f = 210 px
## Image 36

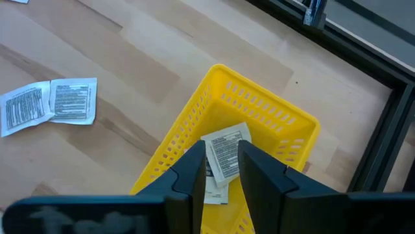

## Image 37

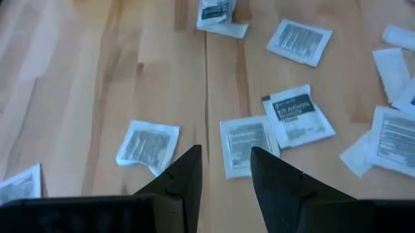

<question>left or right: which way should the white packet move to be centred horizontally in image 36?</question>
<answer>Right</answer>
